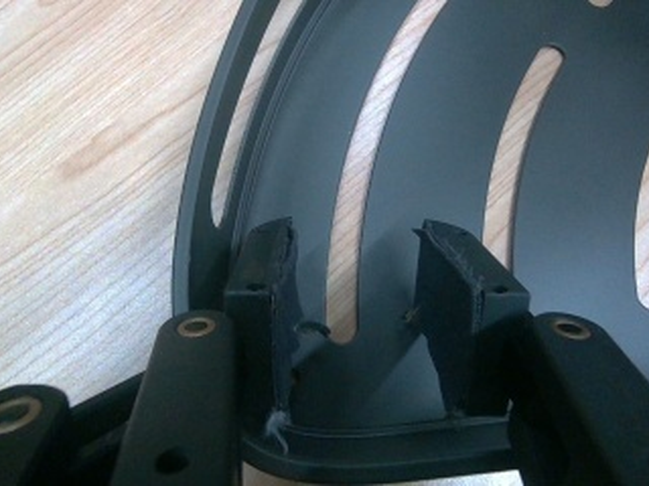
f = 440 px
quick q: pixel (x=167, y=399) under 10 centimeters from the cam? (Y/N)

Y

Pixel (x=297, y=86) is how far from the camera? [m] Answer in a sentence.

Measured from the camera, pixel (x=297, y=86) is 0.114 meters away.

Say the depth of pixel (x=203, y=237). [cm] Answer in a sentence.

Pixel (x=203, y=237) appears at a camera distance of 8.7 centimeters.

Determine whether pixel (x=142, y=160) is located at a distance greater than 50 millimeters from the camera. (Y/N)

Y

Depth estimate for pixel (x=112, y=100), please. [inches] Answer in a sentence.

The distance from the camera to pixel (x=112, y=100) is 5.2 inches.

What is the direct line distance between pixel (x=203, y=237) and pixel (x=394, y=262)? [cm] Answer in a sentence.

Taking depth into account, pixel (x=203, y=237) and pixel (x=394, y=262) are 4.3 centimeters apart.

